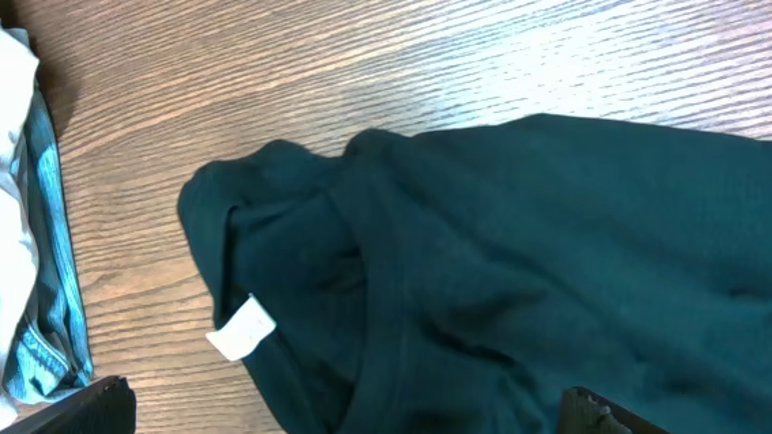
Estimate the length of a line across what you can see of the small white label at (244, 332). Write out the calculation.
Actual span ≈ 2.2 cm
Endpoints: (232, 318), (255, 345)
Span in the image = sqrt((255 - 232)^2 + (345 - 318)^2) = 35 px
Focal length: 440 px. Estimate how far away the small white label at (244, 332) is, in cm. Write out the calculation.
Distance from the camera = focal length * actual span / span in the image = 440 * 2.2 / 35 = 27.7 cm
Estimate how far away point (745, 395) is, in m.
0.215
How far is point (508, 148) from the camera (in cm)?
23.2
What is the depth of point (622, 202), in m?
0.219
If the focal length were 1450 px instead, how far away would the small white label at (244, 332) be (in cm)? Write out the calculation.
Distance from the camera = focal length * actual span / span in the image = 1450 * 2.2 / 35 = 91.1 cm
